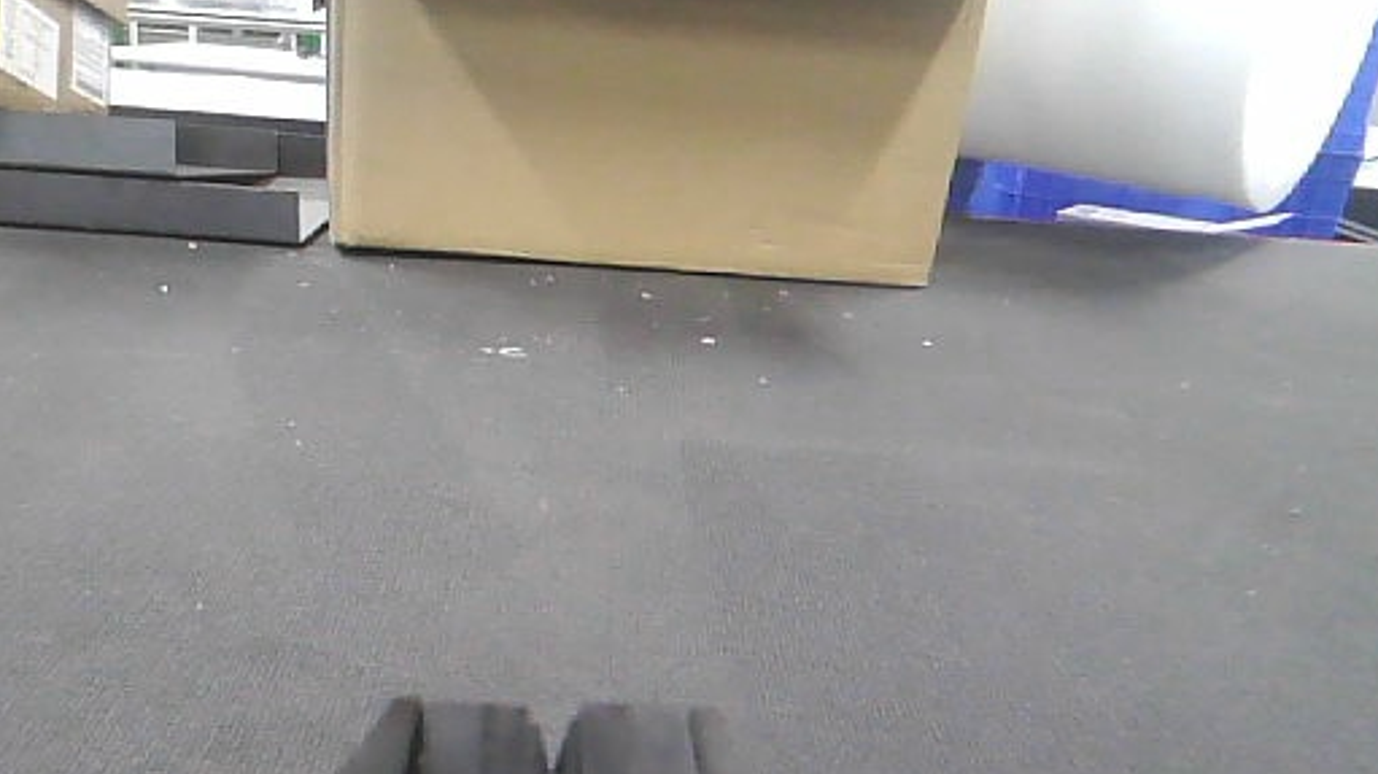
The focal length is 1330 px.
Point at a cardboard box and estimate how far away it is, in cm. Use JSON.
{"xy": [683, 95], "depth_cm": 92.4}
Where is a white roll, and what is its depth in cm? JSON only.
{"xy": [1187, 63], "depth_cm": 102.6}
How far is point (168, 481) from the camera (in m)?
0.544
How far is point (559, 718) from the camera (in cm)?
39.4
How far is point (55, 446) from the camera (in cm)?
57.2
